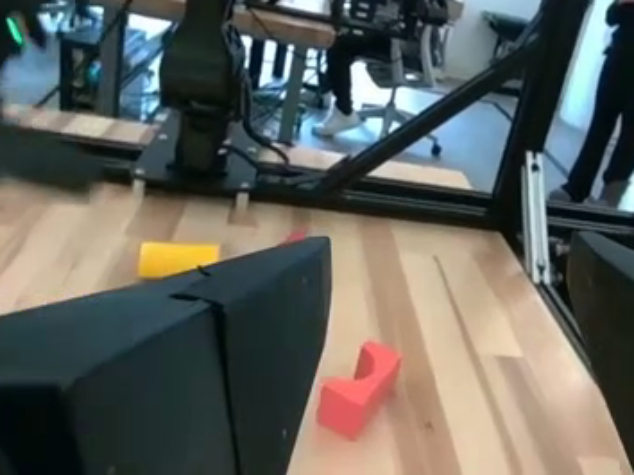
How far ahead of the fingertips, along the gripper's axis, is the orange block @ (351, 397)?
197 mm.

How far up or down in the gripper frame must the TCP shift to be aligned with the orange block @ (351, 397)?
212 mm down.

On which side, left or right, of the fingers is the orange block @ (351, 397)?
Left.

